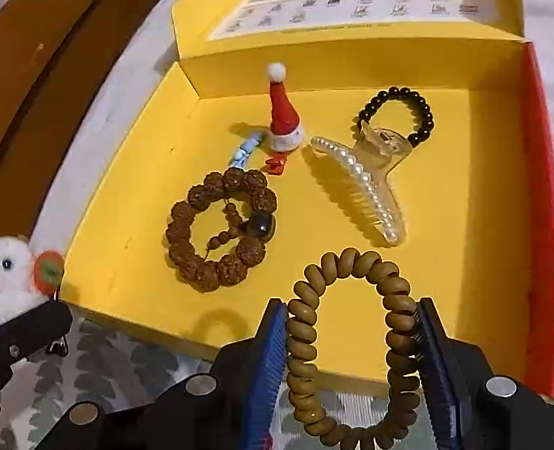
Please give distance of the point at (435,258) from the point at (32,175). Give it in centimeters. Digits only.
107.1
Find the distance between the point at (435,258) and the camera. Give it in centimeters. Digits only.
23.3
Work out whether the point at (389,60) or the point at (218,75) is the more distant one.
point at (218,75)
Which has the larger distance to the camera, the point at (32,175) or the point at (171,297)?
point at (32,175)
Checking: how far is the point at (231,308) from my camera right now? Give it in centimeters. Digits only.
27.1
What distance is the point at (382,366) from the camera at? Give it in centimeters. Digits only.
21.4
